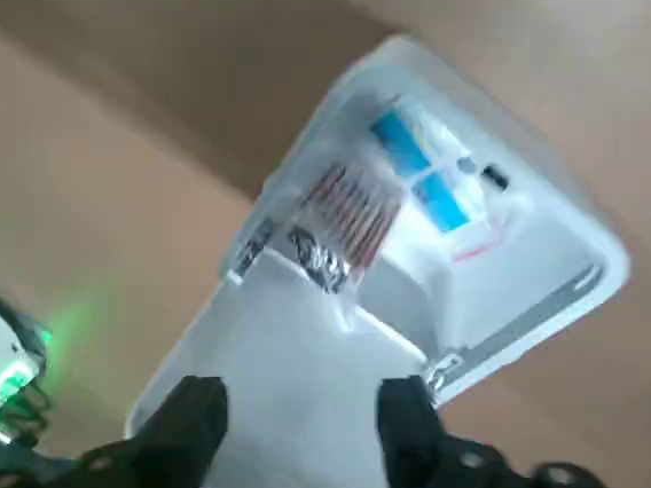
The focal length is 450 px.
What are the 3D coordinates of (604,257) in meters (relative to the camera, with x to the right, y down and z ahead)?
(0.119, 0.006, 0.186)

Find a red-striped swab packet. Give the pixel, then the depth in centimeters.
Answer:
(352, 213), 27.1 centimeters

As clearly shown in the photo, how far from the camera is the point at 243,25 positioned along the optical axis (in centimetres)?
28.0

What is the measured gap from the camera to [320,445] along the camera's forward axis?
0.617ft

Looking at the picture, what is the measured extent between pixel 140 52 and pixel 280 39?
0.333 feet

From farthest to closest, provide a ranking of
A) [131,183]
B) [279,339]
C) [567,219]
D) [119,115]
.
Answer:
[131,183] → [119,115] → [279,339] → [567,219]

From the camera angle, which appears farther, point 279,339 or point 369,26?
point 369,26

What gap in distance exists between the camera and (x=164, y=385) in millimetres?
166

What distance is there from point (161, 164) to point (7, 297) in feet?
0.95

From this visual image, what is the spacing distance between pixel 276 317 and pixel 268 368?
29 millimetres

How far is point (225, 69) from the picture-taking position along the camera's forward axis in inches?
11.72

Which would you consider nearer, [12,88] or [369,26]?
[369,26]

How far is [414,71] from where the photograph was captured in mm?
169

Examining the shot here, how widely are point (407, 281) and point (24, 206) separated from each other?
0.35 metres

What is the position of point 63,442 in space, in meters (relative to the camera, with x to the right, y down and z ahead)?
(-0.385, 0.293, 0.645)

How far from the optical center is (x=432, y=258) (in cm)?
32.7

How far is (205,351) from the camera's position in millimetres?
186

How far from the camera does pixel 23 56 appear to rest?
12.91 inches
